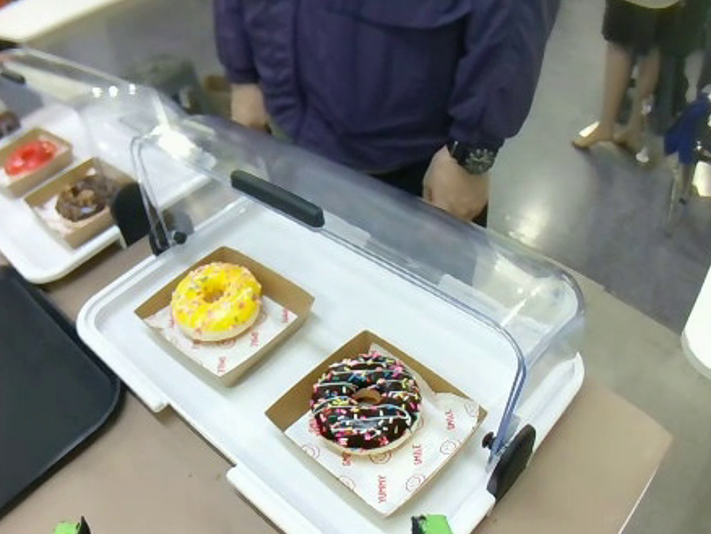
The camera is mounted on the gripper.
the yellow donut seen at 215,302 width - 91 mm
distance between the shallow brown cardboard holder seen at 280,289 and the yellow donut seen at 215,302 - 67 mm
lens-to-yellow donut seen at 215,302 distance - 581 mm
